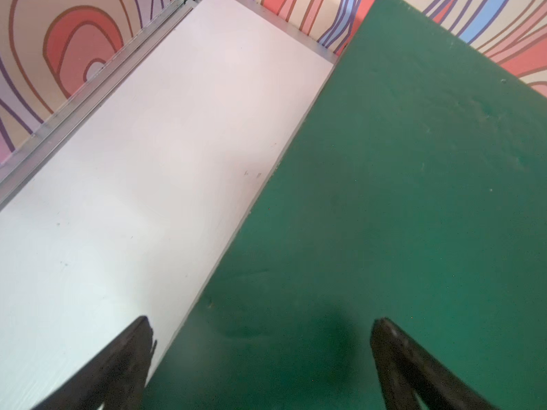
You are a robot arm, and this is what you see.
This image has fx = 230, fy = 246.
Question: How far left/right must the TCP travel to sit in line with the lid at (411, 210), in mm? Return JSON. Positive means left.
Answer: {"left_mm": -78}

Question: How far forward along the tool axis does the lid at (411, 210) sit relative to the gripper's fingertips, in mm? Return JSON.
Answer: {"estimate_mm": 42}

